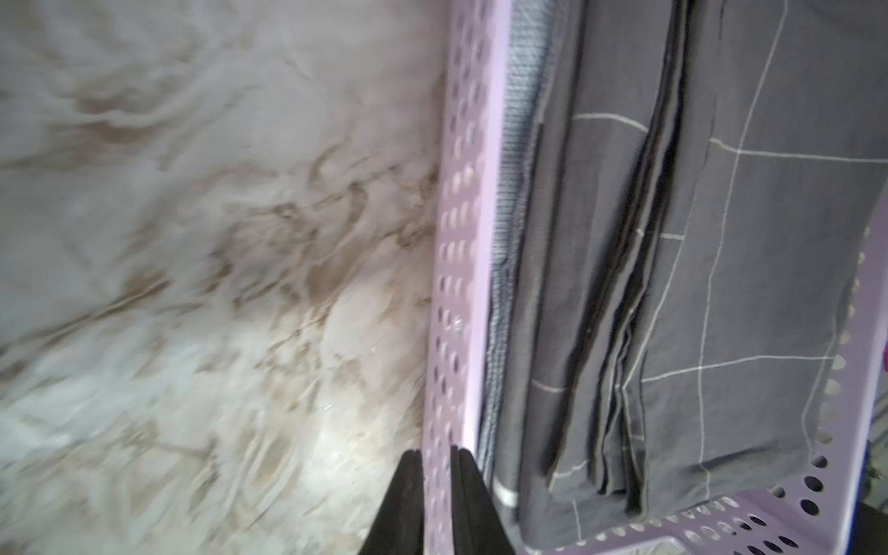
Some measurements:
| Aim at the grey cloth at [726, 149] image vertical direction | up |
| left/right shift for the grey cloth at [726, 149] | right by 5 inches |
| tool tip to the grey cloth at [726, 149] along axis | 3 inches |
